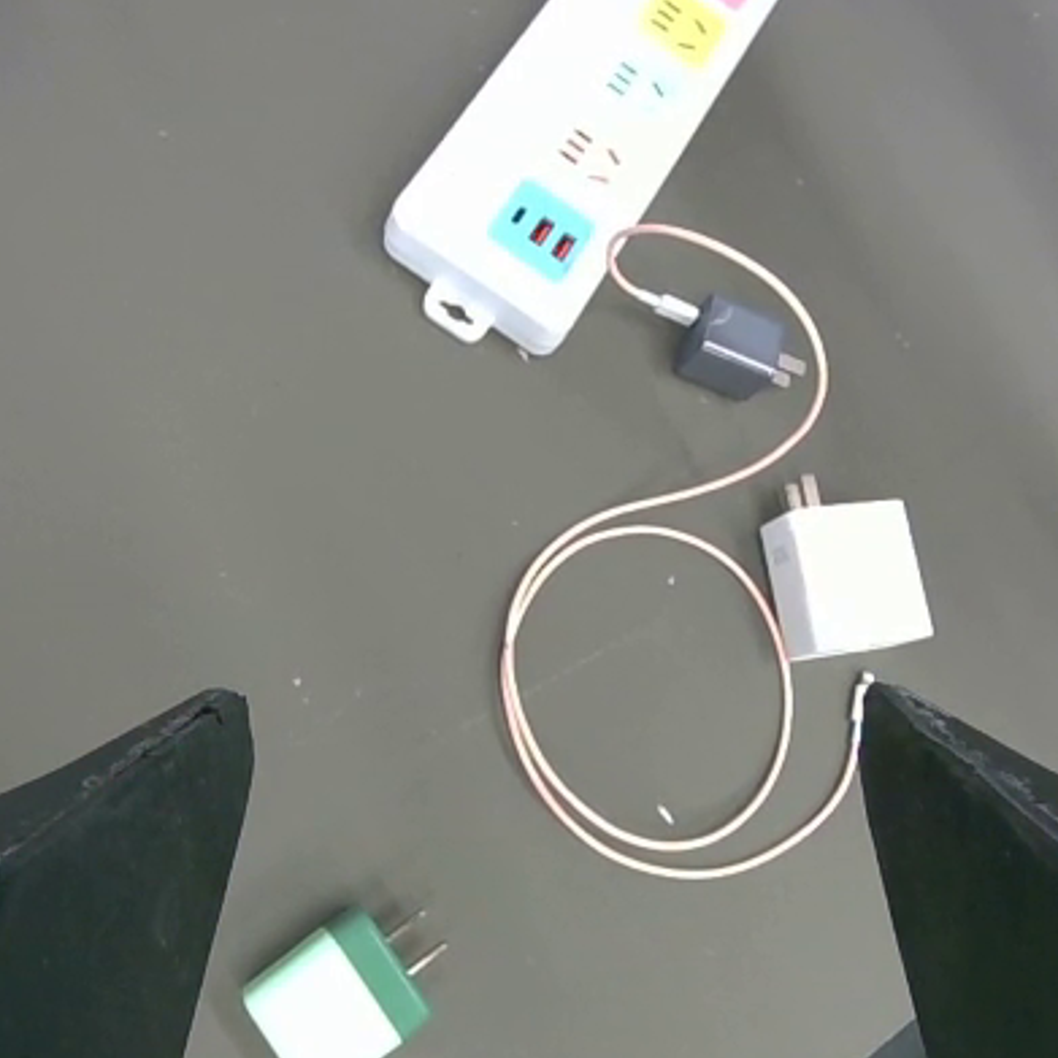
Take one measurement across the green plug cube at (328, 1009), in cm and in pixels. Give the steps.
Real size: about 4.5 cm
Endpoints: (274, 1051), (399, 957)
Size in the image = sqrt((399 - 274)^2 + (1051 - 957)^2) = 156 px
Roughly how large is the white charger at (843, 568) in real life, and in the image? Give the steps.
Real size: about 5.8 cm
Endpoints: (830, 506), (861, 652)
Size in the image = sqrt((861 - 830)^2 + (652 - 506)^2) = 149 px
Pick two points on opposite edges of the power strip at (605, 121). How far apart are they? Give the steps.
Real size: about 7.8 cm
Endpoints: (506, 59), (673, 164)
Size in the image = sqrt((673 - 506)^2 + (164 - 59)^2) = 197 px
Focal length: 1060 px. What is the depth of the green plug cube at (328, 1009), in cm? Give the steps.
Distance from the camera = focal length * real size / size in the image = 1060 * 4.5 / 156 = 30.6 cm
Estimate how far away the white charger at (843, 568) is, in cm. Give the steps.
Distance from the camera = focal length * real size / size in the image = 1060 * 5.8 / 149 = 41.3 cm
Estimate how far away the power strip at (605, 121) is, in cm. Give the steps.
Distance from the camera = focal length * real size / size in the image = 1060 * 7.8 / 197 = 42.0 cm
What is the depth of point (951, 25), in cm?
53.8
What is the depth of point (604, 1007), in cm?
37.2
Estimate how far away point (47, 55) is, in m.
0.388
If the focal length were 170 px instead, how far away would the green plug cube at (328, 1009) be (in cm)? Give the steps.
Distance from the camera = focal length * real size / size in the image = 170 * 4.5 / 156 = 4.9 cm
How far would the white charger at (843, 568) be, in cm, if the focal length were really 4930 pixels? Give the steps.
Distance from the camera = focal length * real size / size in the image = 4930 * 5.8 / 149 = 191.9 cm
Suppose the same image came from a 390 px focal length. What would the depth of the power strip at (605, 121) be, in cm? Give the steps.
Distance from the camera = focal length * real size / size in the image = 390 * 7.8 / 197 = 15.4 cm
